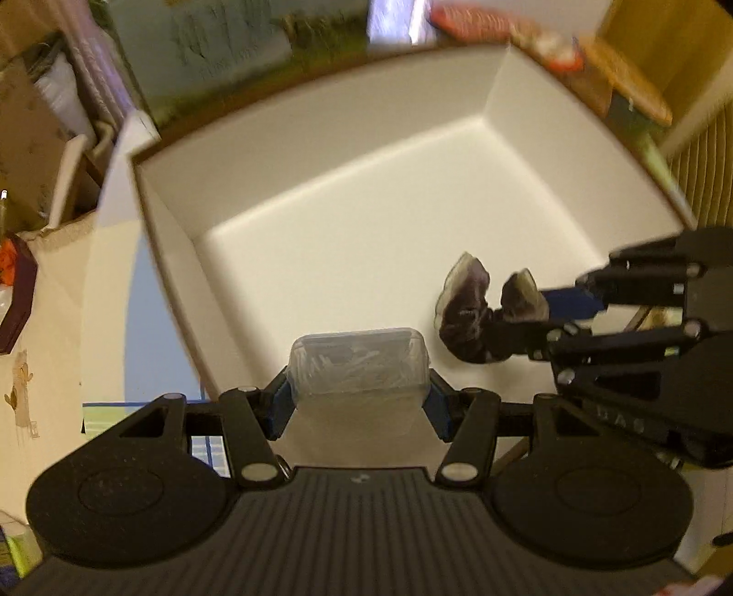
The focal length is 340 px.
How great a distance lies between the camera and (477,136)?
318mm

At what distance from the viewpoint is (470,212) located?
282mm

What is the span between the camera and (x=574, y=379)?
0.10 metres

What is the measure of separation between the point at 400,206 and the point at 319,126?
3.71 inches

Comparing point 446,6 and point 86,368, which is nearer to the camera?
point 86,368

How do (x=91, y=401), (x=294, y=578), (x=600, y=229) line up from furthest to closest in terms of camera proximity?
(x=600, y=229), (x=91, y=401), (x=294, y=578)

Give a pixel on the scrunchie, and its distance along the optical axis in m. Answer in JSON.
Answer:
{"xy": [467, 317], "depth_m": 0.165}

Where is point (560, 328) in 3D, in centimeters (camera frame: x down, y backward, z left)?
(1.5, -12.7, -8.4)

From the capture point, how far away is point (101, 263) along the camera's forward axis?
0.24 m

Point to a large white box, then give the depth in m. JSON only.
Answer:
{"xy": [257, 184], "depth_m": 0.244}

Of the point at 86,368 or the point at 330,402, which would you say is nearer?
the point at 330,402

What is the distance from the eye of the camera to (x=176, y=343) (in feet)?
0.76

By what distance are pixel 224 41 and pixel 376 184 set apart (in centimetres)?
18.8

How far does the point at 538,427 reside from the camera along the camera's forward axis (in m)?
0.07

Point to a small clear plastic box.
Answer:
(358, 362)

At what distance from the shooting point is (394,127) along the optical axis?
0.28 meters

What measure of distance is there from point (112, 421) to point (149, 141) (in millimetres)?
209

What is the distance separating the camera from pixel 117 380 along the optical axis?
0.21 metres

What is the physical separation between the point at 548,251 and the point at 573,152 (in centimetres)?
9.5

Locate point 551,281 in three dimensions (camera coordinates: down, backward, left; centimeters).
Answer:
(-1.0, -26.5, -16.5)
